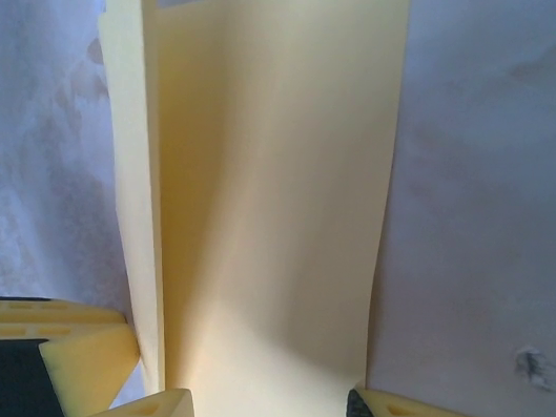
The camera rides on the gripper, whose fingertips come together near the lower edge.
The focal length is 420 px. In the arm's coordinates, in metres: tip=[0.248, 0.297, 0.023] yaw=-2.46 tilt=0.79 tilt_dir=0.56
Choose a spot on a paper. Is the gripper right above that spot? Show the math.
Paper: pixel (279, 87)
Where the gripper would land: (309, 383)
Offset right in the image ≈ -0.011 m
Offset up in the image ≈ 0.068 m
Image right, in the arm's axes = (cos(yaw), sin(yaw)) = (cos(-2.46), sin(-2.46)) = (-0.777, -0.630)
Image up, in the arm's axes = (-sin(yaw), cos(yaw)) = (0.630, -0.777)
Move = offset right × image right + offset up × image up = -0.011 × (-0.777, -0.630) + 0.068 × (0.630, -0.777) = (0.051, -0.046) m
Target = tip + move = (0.248, 0.297) + (0.051, -0.046) = (0.299, 0.251) m
Distance to move = √(0.051² + (-0.046)²) = 0.069 m
Lined up (within 0.02 m)? 0.069 ≥ 0.02, so no
